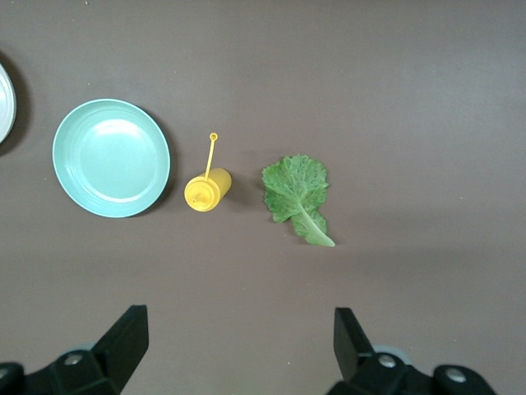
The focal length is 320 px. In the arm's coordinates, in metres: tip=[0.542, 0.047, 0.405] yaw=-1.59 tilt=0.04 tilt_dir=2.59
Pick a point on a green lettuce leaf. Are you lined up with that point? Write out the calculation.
Green lettuce leaf: at (296, 192)
Spot straight below the gripper: (261, 199)
Error right in the picture ≈ 0.060 m
Error up in the picture ≈ 0.013 m
Picture right, in the arm's axes = (cos(yaw), sin(yaw)) = (cos(-1.59), sin(-1.59)) = (-0.019, -1.000)
Picture up, in the arm's axes = (-sin(yaw), cos(yaw)) = (1.000, -0.019)
Move = error right × picture right + error up × picture up = 0.060 × (-0.019, -1.000) + 0.013 × (1.000, -0.019) = (0.012, -0.060) m
Goal = tip + move = (0.542, 0.047) + (0.012, -0.060) = (0.554, -0.013) m
Distance to move = √(0.012² + (-0.060)²) = 0.061 m
Lined up (within 0.02 m)? 0.061 ≥ 0.02, so no
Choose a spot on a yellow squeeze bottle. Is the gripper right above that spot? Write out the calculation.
Yellow squeeze bottle: at (207, 189)
Spot straight below the gripper: (261, 199)
Error right in the picture ≈ -0.066 m
Error up in the picture ≈ 0.036 m
Picture right, in the arm's axes = (cos(yaw), sin(yaw)) = (cos(-1.59), sin(-1.59)) = (-0.019, -1.000)
Picture up, in the arm's axes = (-sin(yaw), cos(yaw)) = (1.000, -0.019)
Move = error right × picture right + error up × picture up = -0.066 × (-0.019, -1.000) + 0.036 × (1.000, -0.019) = (0.037, 0.065) m
Goal = tip + move = (0.542, 0.047) + (0.037, 0.065) = (0.579, 0.112) m
Distance to move = √(0.037² + 0.065²) = 0.075 m
Lined up (within 0.02 m)? 0.075 ≥ 0.02, so no
